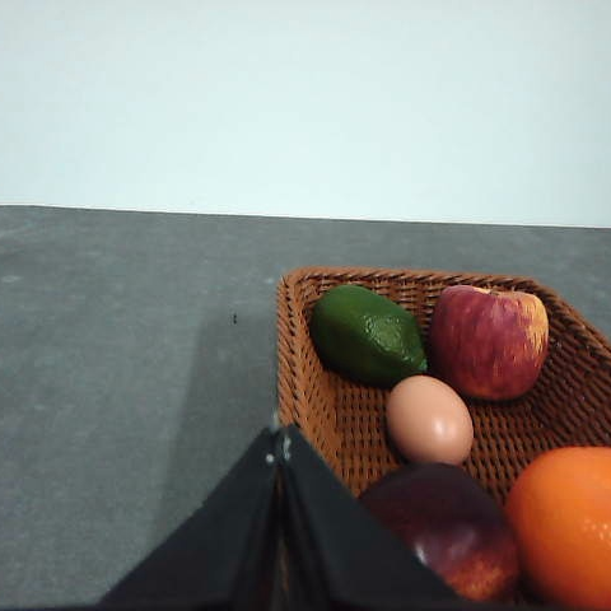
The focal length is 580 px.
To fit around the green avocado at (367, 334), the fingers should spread 5.7 cm.
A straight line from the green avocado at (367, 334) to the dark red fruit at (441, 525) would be 16.6 cm long.
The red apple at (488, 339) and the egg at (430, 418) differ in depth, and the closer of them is the egg.
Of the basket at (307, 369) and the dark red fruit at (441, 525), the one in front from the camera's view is the dark red fruit.
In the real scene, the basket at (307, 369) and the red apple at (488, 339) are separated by 11.0 cm, point to point.
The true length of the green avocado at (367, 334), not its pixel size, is 8.1 cm.
